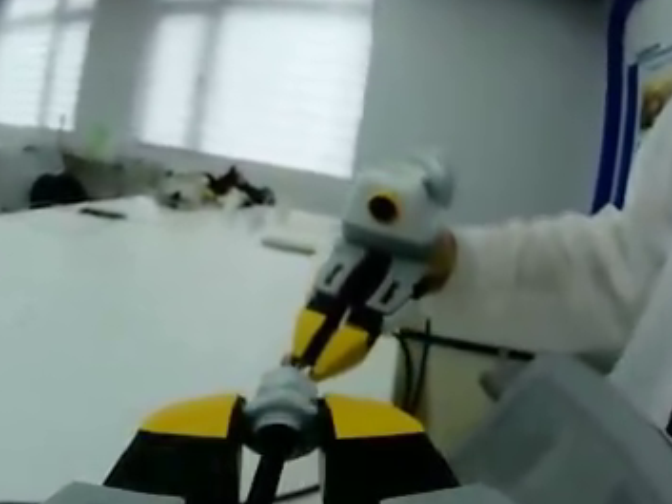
1. which is nearer, point (86, 295) or the gland at (284, 409)
Tell me briefly.
Pretty sure it's the gland at (284, 409).
2. Work out how far the gland at (284, 409) is from point (96, 324). [feet] No need to be exact. Tell me briefly.
Roughly 2 ft.
3. Report the depth value at point (164, 221). [feet] No need to be exact. Tell me briefly.
Looks like 4 ft.
4. Could you tell me how far apart point (238, 261) and point (246, 115) really are in feet? No need to be exact. Tell me briefly.
Just about 6 ft.
